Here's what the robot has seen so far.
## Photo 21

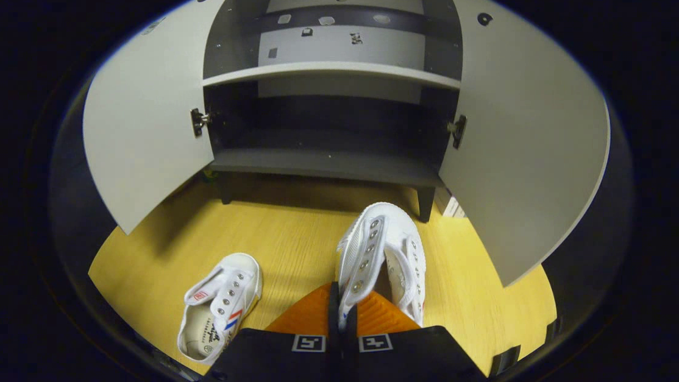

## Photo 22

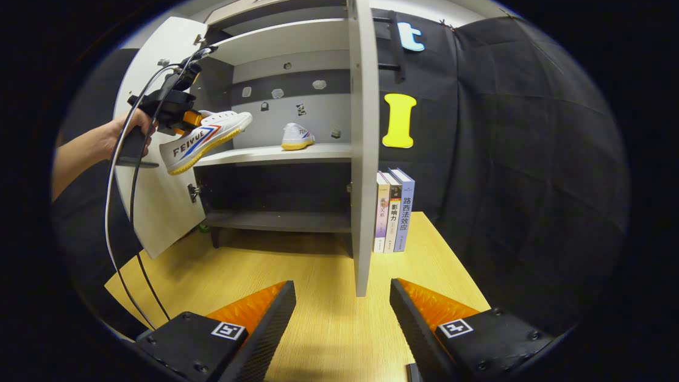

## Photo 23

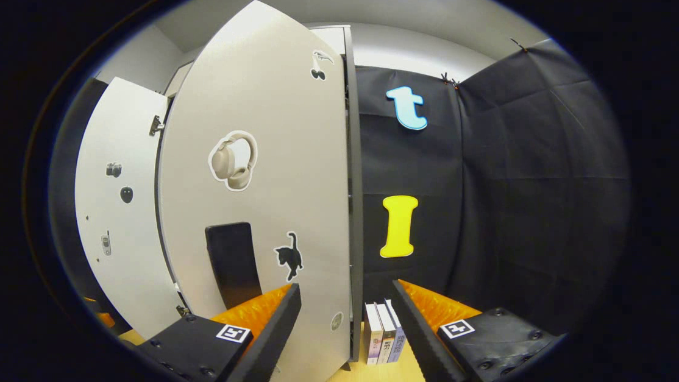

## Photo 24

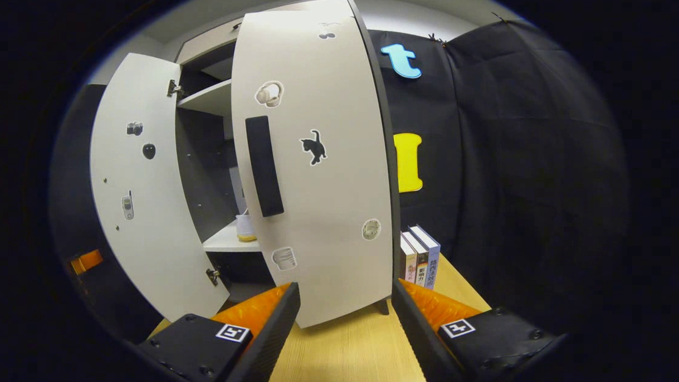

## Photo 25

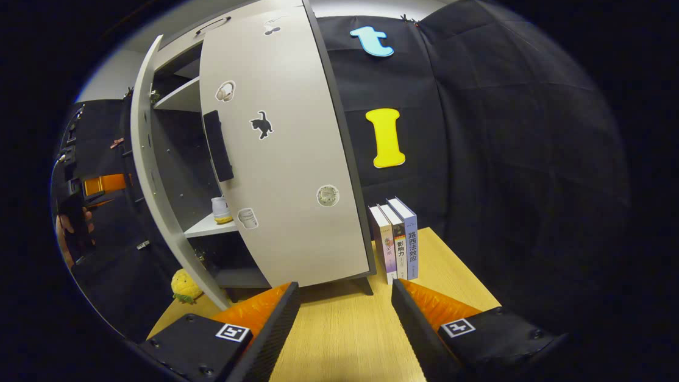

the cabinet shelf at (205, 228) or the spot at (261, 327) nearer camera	the spot at (261, 327)
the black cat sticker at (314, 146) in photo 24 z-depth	0.306 meters
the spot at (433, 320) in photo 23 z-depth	0.071 meters
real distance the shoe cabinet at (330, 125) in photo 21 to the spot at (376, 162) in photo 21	0.293 meters
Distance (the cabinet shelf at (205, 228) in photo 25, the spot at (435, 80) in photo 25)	1.240 meters
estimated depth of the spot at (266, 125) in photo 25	0.324 meters
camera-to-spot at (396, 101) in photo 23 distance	0.830 meters
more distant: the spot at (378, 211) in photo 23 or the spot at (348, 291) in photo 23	the spot at (378, 211) in photo 23
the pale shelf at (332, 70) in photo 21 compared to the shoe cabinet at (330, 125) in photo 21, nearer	the pale shelf
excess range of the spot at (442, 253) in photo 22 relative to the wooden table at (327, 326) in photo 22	0.210 meters
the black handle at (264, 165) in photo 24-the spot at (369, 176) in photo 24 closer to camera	the black handle at (264, 165) in photo 24
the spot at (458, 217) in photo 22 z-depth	0.920 meters
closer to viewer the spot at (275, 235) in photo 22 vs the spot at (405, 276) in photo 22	the spot at (405, 276) in photo 22
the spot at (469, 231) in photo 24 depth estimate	0.885 meters
